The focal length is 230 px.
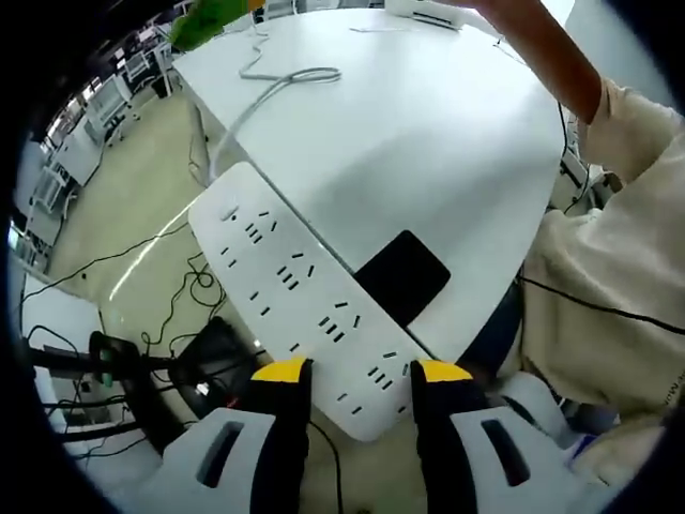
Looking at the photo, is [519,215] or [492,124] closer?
[519,215]

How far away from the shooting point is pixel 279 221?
0.15 meters

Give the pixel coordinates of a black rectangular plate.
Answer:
(401, 276)

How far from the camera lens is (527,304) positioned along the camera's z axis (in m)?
0.32

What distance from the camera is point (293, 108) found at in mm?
212

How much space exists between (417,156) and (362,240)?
0.347ft

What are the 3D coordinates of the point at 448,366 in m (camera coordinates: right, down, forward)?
(0.041, 0.049, 0.087)

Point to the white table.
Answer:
(428, 139)

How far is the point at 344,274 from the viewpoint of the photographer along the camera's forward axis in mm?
137

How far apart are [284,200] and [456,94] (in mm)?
312

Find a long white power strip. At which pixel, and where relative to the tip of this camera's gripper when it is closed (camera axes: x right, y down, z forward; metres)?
(289, 289), offset (-0.039, -0.030, 0.009)

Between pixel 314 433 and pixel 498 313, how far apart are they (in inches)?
32.78

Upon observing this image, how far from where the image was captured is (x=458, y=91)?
0.27 meters

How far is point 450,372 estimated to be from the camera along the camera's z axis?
0.271ft

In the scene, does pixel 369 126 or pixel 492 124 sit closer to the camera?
pixel 369 126

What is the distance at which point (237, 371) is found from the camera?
0.69 m

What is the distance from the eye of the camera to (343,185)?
17.7 centimetres

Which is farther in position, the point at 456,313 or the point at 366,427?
the point at 456,313

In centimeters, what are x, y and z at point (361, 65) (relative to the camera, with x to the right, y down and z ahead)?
(0.6, -31.1, 26.8)

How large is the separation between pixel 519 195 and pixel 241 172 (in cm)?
27.9
